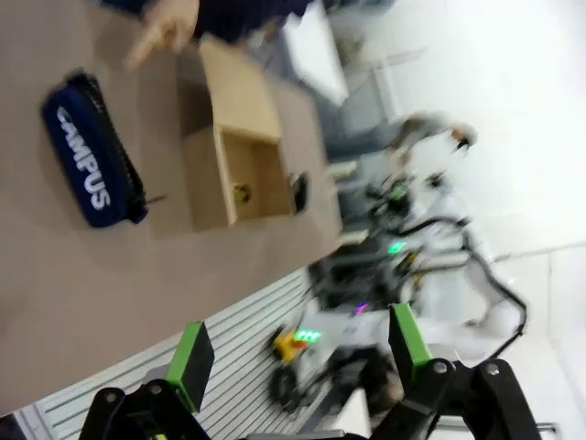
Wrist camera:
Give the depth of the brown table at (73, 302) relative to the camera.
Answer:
around 0.365 m
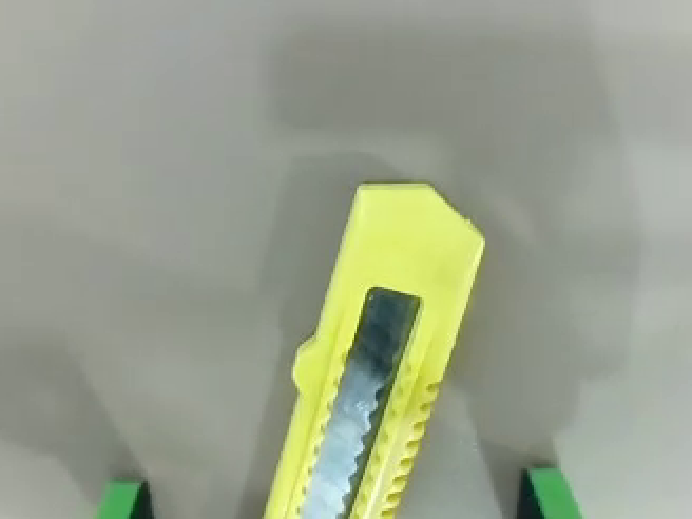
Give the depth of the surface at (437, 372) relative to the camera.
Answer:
around 0.128 m
